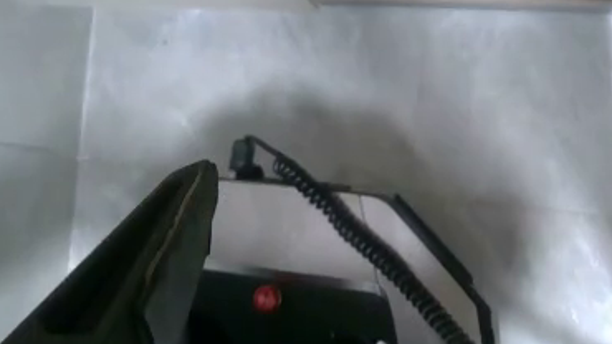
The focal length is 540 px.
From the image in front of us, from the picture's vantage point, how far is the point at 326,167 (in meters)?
0.801

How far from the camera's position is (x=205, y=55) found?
0.863 m

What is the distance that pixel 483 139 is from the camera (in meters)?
0.722

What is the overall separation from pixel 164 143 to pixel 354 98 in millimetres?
318

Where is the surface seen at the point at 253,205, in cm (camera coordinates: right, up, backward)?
(-5.3, -3.6, -58.5)

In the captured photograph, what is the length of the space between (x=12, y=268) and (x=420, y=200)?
0.611 metres

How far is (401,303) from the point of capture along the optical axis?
531 millimetres

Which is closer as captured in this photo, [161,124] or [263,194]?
[263,194]

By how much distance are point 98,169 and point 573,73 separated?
2.437 feet

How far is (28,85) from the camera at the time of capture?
84.0 cm

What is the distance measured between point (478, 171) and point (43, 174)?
2.153 ft

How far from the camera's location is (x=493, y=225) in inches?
28.22

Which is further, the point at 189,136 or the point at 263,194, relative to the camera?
the point at 189,136

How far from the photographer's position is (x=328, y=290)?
0.559 meters

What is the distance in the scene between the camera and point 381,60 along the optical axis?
0.767m

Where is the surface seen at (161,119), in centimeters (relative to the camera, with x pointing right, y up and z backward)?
(-22.4, 8.1, -89.8)

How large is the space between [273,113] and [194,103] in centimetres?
13.3

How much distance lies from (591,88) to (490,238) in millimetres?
241

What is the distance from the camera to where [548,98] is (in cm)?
69.0

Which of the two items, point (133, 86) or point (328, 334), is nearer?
point (328, 334)

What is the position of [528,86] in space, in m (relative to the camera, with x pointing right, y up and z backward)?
(0.299, 0.115, -0.699)
